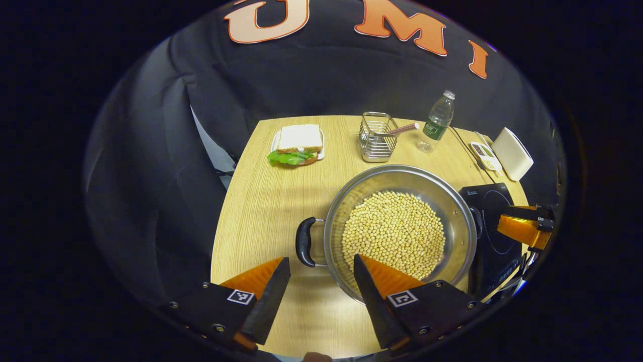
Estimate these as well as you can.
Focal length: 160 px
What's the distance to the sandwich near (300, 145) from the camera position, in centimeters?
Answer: The sandwich near (300, 145) sits about 33.0 centimeters away.
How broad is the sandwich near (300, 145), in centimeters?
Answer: That'd be about 9.9 centimeters.
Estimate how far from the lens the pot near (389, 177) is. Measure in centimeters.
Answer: Its depth is about 27.1 centimeters.
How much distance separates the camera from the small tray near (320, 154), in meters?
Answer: Its depth is about 0.361 meters.
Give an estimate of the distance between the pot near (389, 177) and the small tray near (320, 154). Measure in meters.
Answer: Around 0.168 meters.
